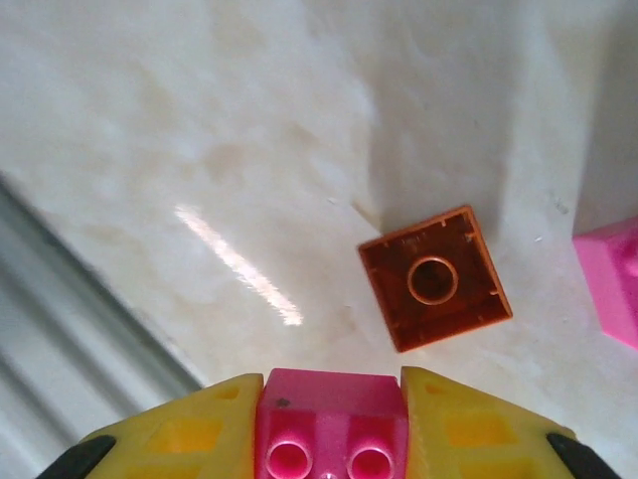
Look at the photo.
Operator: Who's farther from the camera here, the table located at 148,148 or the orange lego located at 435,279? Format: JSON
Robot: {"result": "table"}
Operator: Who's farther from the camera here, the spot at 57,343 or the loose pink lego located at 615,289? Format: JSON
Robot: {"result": "spot at 57,343"}
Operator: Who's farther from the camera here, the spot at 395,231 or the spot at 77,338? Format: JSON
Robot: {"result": "spot at 77,338"}
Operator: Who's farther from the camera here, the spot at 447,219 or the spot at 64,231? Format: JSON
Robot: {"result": "spot at 64,231"}
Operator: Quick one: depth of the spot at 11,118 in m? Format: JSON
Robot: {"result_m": 0.157}
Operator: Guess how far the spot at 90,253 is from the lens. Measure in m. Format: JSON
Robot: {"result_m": 0.152}
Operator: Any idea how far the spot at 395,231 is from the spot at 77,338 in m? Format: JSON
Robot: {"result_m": 0.130}
